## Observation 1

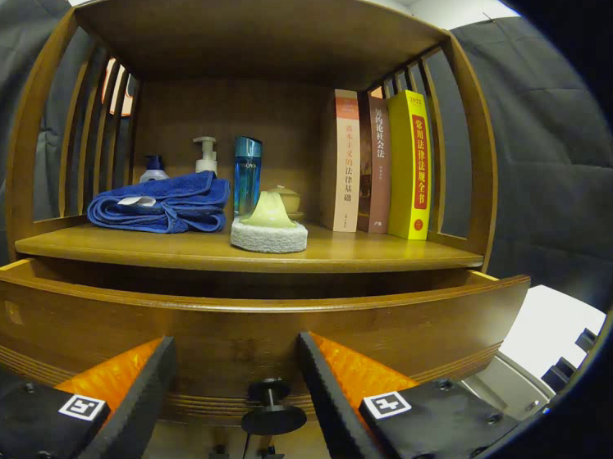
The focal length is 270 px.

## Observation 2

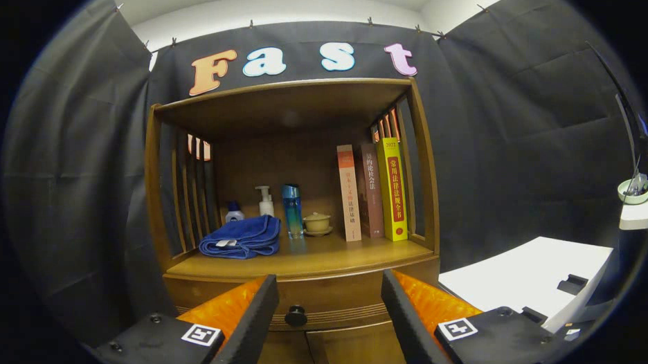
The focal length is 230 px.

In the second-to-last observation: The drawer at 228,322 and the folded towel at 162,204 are 22.4 cm apart.
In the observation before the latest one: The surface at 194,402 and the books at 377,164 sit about 46.3 cm from each other.
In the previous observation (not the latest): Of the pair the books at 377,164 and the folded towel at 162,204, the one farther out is the books.
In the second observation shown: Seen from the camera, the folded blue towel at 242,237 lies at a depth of 50.9 cm.
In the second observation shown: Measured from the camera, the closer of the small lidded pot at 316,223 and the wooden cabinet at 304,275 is the wooden cabinet.
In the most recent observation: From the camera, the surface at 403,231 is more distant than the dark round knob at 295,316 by 19.1 cm.
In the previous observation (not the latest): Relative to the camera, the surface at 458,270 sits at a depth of 29.6 cm.
